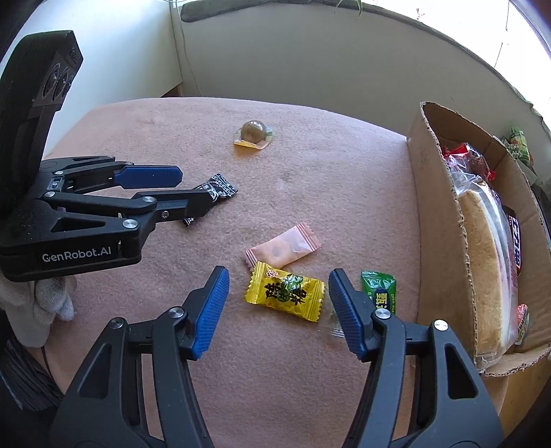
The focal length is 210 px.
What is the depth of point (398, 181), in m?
0.181
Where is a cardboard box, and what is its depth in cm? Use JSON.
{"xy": [446, 297], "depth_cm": 8.3}
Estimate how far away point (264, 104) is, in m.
0.253
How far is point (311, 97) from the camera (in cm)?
57.9
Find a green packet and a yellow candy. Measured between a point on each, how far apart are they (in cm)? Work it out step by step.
Green packet: pixel (379, 285), depth ~ 12.5 cm
Yellow candy: pixel (274, 288), depth ~ 11.9 cm
Difference in the image plane ~ 7.0 cm
Depth difference = 12.5 - 11.9 = 0.6 cm
Straight-line distance = sqrt(difference in the image plane**2 + depth difference**2) = sqrt(7.0**2 + 0.6**2) = 7.0 cm
